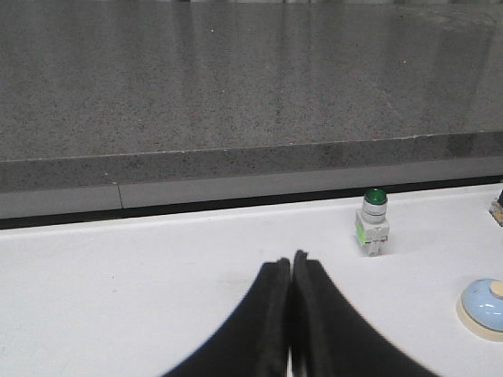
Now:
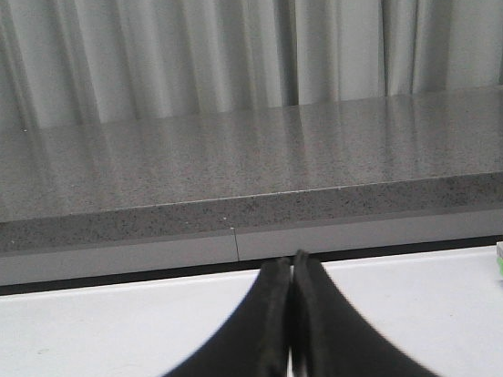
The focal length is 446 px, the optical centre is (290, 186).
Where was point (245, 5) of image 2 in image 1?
out of view
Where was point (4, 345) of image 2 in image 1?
out of view
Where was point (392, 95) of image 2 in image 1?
[290, 2]
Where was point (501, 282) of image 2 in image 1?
[355, 238]
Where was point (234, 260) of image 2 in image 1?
[117, 208]
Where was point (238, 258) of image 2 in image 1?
[121, 206]
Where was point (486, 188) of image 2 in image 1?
[356, 154]
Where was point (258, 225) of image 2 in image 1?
[142, 180]
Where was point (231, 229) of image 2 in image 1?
[114, 183]
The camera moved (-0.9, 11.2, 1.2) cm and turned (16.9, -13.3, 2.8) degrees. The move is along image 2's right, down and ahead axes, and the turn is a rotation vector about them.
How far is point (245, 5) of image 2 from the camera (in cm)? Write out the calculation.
In image 1: out of view, so can't triangulate
Depth ≈ 105.9 cm
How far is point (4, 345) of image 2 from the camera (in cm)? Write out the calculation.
In image 1: out of view, so can't triangulate
Depth ≈ 44.7 cm
